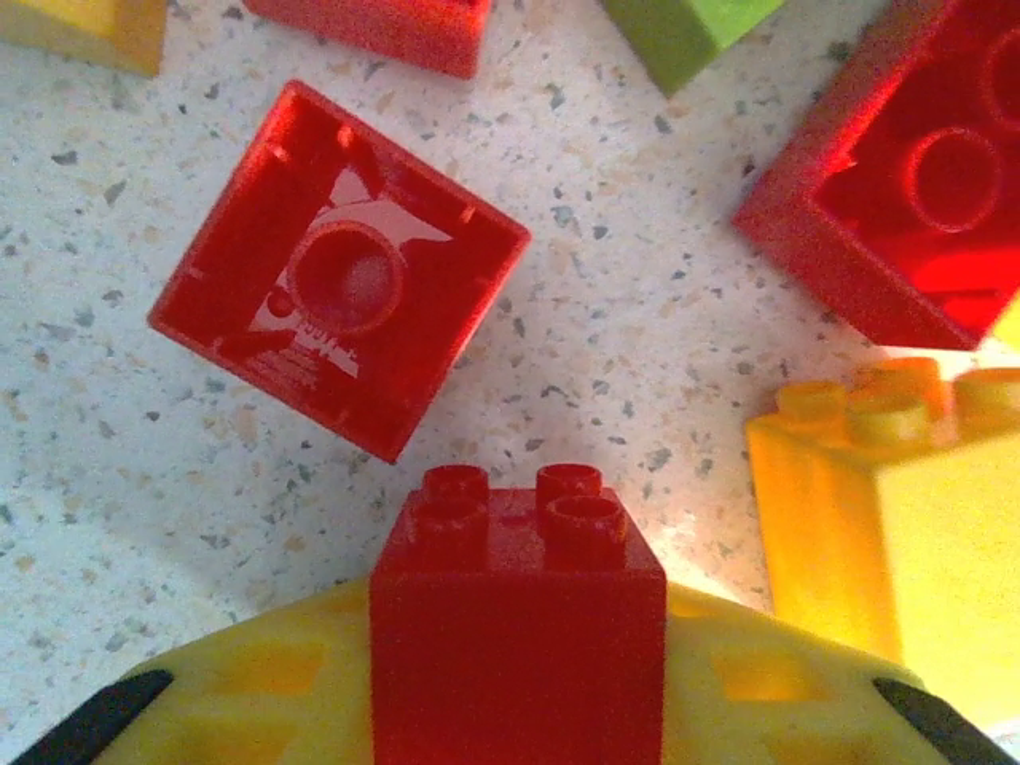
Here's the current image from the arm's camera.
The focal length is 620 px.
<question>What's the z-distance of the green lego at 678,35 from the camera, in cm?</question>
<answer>Somewhere near 8.2 centimetres.</answer>
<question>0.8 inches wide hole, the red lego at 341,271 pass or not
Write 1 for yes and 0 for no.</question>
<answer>0</answer>
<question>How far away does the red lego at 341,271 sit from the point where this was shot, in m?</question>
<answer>Somewhere near 0.079 metres.</answer>
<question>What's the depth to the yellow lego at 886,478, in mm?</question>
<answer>It's about 73 millimetres away.</answer>
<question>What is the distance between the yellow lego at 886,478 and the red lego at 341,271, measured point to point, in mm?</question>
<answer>My estimate is 71 millimetres.</answer>
